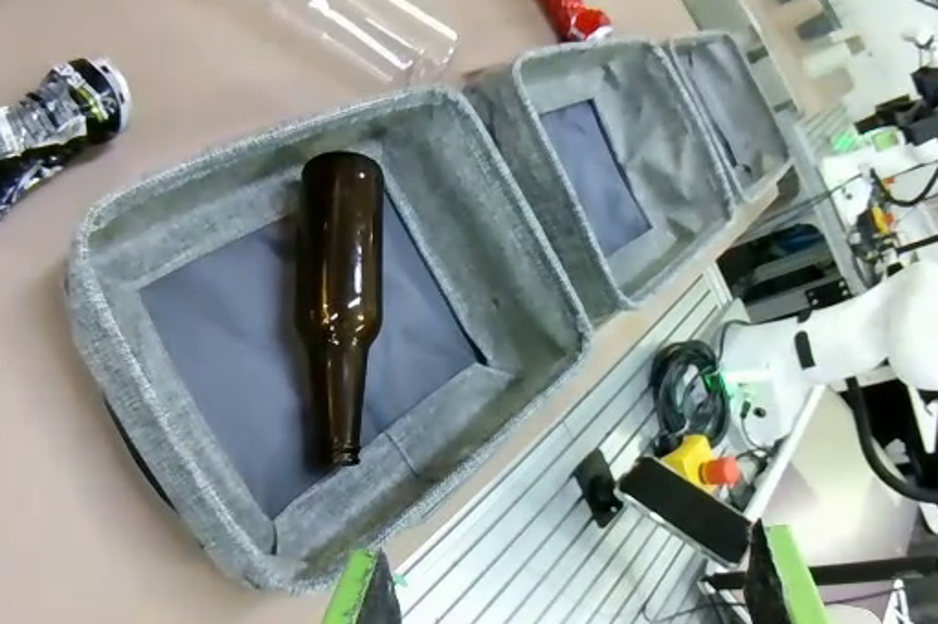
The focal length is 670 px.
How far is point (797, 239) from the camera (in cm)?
223.2
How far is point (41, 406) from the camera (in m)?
0.313
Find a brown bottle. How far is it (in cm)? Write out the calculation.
Pixel: (340, 226)
Edge pixels: (333, 465), (342, 153)
Size in pixels = √((342 − 333)² + (465 − 153)²) = 312 px
Real size ≈ 19.6 cm
Distance = focal length × real size ÷ size in pixels = 670 × 19.6 ÷ 312 = 42.1 cm
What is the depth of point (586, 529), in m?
0.760
